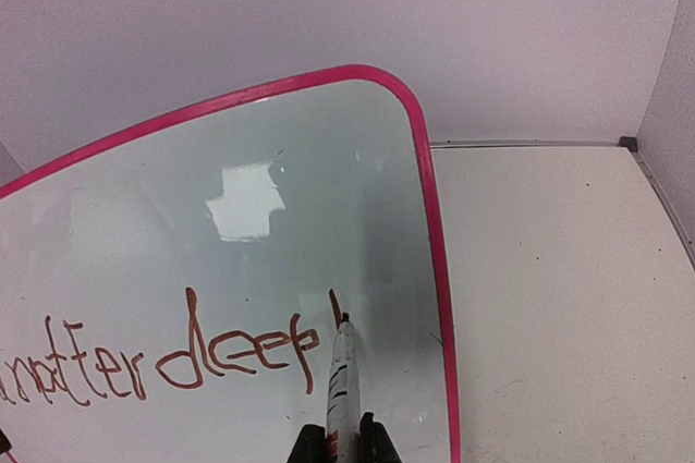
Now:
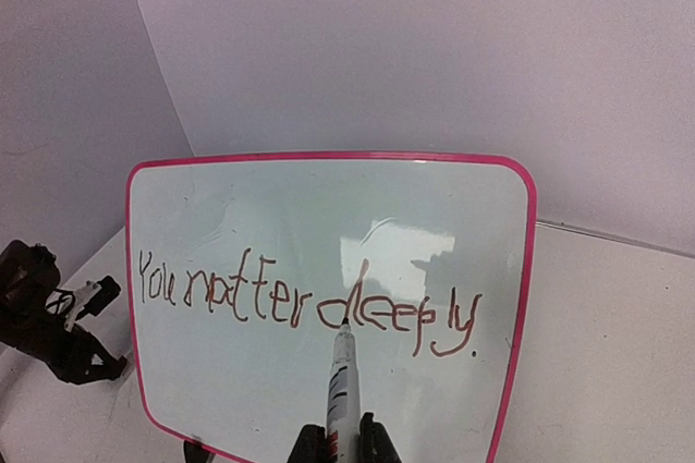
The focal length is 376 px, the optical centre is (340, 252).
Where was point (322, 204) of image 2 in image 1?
[106, 225]
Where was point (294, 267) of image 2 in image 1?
[108, 325]
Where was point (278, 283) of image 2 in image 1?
[98, 351]
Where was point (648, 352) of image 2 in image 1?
[590, 261]
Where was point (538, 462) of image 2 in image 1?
[511, 431]
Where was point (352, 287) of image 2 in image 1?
[187, 330]
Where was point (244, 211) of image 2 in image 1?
[25, 268]
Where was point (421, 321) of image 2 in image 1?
[300, 349]
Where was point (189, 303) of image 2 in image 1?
[26, 398]
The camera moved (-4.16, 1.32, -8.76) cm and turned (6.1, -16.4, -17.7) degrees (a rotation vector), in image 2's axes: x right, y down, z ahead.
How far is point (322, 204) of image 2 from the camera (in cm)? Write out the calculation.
In image 1: (106, 225)
Lens distortion: too large to triangulate
Depth by eye ≈ 25.7 cm
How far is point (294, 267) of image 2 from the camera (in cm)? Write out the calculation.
In image 1: (108, 325)
Lens distortion: too large to triangulate
Depth by eye ≈ 27.0 cm
